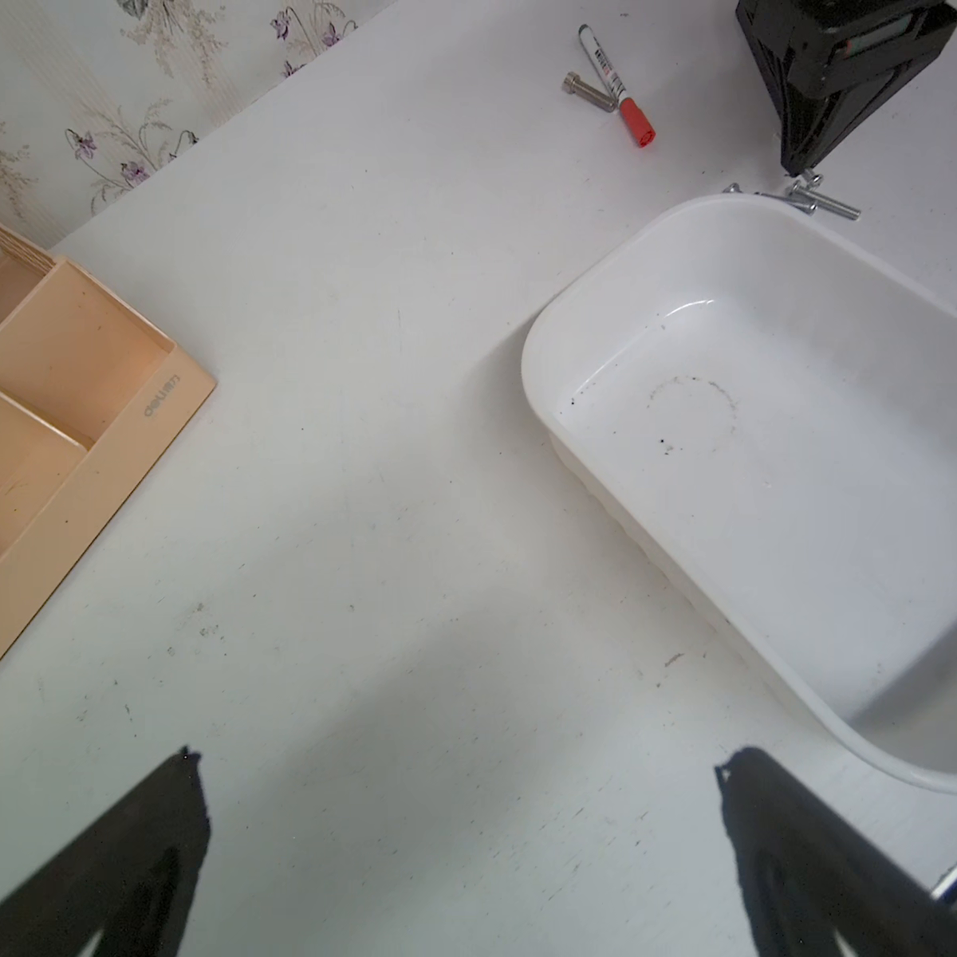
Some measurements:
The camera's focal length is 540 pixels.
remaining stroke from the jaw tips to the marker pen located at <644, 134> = 38.2 centimeters
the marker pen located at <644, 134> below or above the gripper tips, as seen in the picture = above
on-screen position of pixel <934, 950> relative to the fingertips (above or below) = below
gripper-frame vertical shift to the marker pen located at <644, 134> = 11.6 centimeters up
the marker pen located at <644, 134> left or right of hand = right
